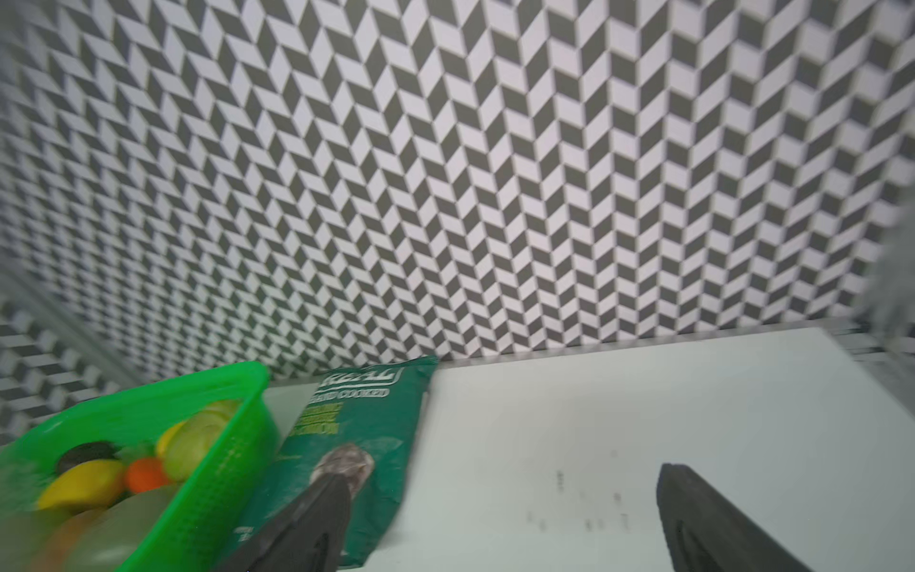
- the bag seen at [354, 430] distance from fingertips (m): 0.320
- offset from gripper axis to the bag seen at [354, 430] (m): left by 0.146, down by 0.202
